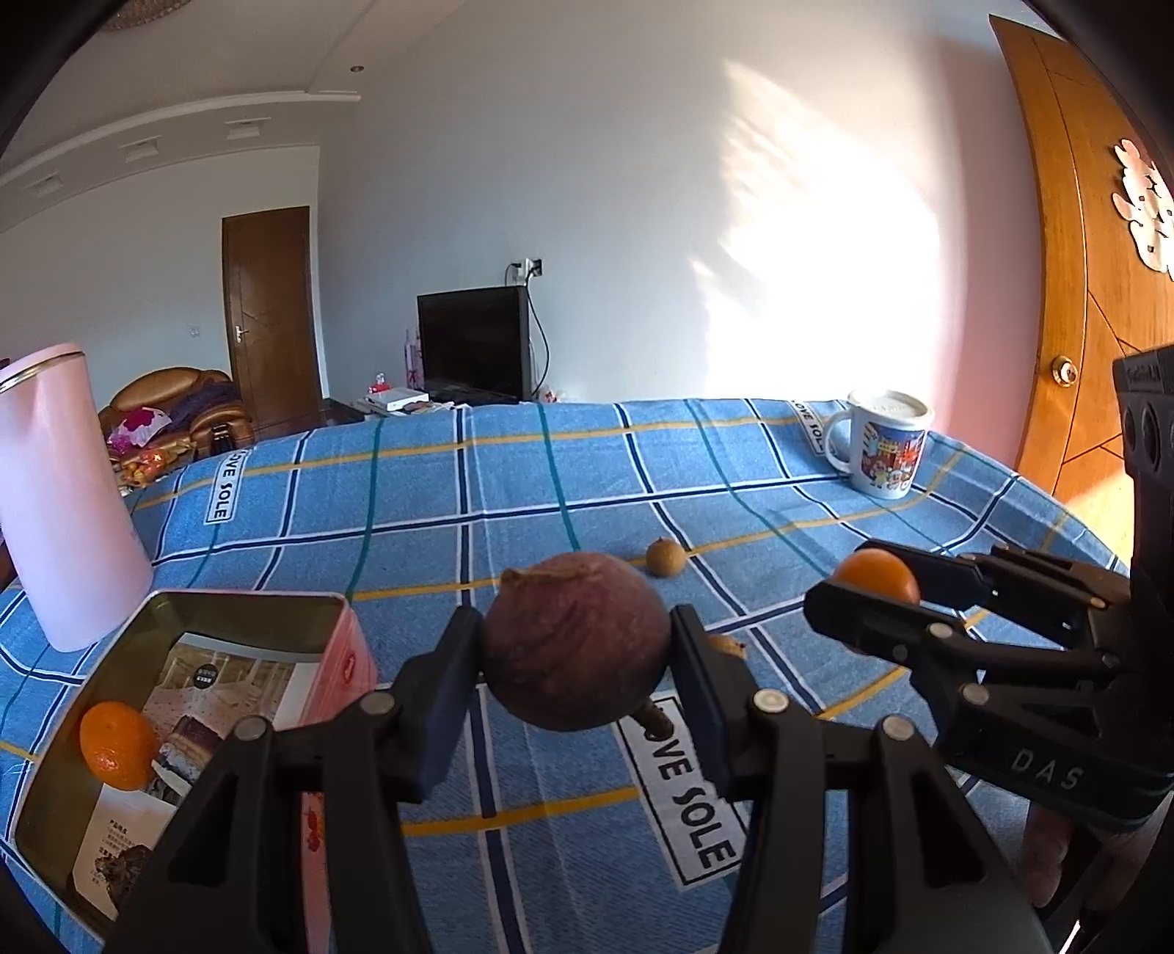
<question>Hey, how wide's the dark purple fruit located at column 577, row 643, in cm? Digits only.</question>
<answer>4.4</answer>
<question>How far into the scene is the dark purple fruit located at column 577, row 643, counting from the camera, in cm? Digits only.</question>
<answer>9.2</answer>
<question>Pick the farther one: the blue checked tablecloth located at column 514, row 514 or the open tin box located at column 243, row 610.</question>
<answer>blue checked tablecloth</answer>
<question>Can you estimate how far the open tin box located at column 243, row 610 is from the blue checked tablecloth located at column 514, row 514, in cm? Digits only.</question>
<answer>21.1</answer>
